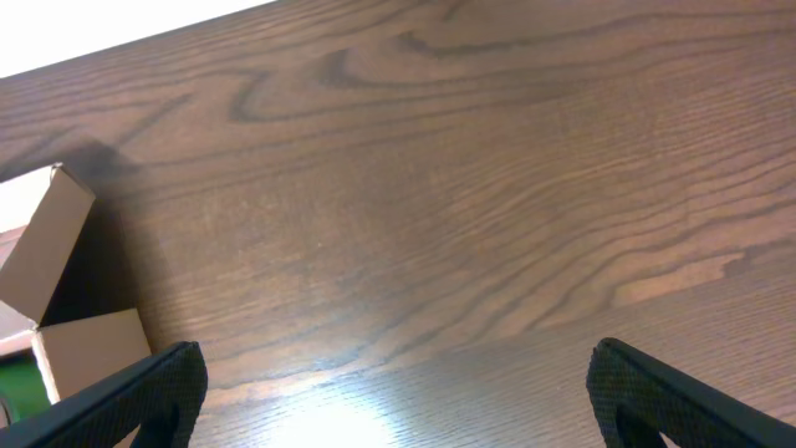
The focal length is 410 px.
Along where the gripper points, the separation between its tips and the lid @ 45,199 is 211 millimetres.
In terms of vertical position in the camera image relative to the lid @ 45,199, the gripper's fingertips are further down.
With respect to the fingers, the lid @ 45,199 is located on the left.
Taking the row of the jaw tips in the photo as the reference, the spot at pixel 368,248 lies above it.
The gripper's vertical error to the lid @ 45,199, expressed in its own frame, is 40 millimetres down.
